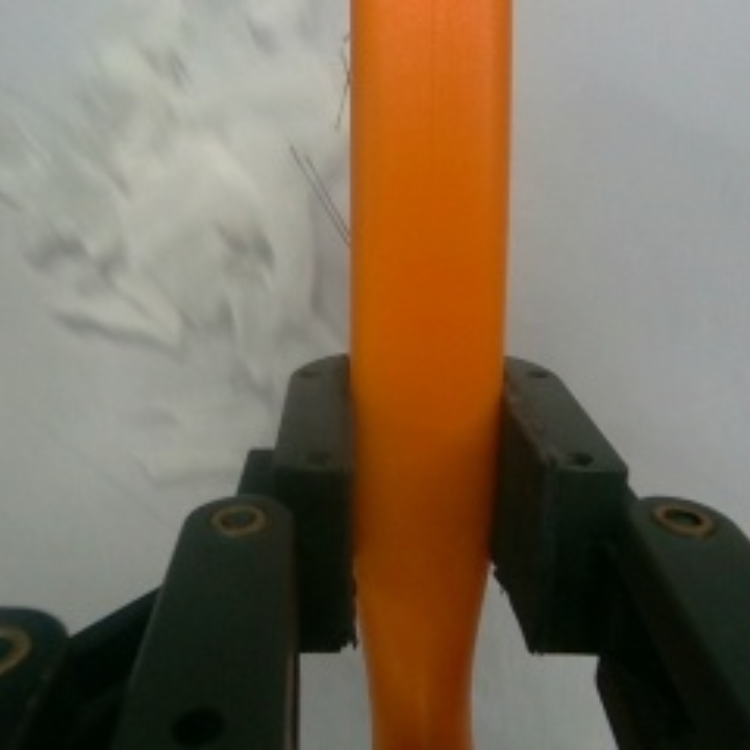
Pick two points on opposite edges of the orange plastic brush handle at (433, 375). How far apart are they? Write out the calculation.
Physical size ≈ 2.0 cm
Edges: (354, 375), (501, 375)
Size in the image = 501 - 354 = 147 px
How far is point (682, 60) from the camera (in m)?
0.224
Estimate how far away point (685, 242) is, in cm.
20.4
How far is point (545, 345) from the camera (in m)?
0.200
